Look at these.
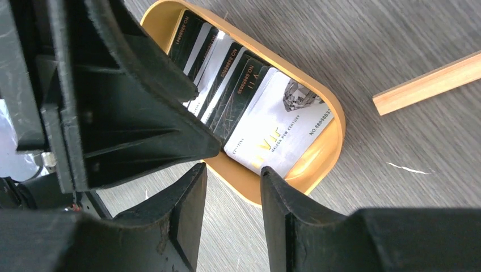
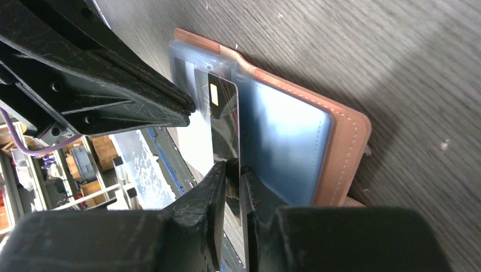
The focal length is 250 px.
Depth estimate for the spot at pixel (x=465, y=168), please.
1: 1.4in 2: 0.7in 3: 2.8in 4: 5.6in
3

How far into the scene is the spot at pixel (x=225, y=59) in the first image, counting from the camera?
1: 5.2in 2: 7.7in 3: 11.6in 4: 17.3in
2

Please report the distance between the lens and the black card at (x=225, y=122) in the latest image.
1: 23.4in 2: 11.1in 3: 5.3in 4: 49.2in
3

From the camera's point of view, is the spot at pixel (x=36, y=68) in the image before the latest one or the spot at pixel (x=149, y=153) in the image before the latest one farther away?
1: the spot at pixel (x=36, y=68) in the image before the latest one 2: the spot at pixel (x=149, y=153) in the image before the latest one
2

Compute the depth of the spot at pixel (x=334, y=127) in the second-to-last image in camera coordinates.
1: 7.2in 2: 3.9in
1

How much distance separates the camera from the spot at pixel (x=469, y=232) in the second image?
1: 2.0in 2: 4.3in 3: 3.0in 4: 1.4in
3

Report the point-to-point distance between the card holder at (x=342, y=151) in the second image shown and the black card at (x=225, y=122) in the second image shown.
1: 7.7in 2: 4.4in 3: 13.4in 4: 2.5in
4

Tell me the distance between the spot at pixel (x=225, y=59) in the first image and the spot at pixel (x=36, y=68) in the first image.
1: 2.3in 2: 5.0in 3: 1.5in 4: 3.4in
2

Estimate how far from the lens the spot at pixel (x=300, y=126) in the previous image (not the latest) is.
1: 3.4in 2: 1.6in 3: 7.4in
3

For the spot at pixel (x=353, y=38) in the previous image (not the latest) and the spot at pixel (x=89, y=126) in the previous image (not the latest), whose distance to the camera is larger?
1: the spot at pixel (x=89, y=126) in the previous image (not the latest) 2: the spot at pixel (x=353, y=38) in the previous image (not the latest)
2

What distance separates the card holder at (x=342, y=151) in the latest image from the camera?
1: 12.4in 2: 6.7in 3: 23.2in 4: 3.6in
4

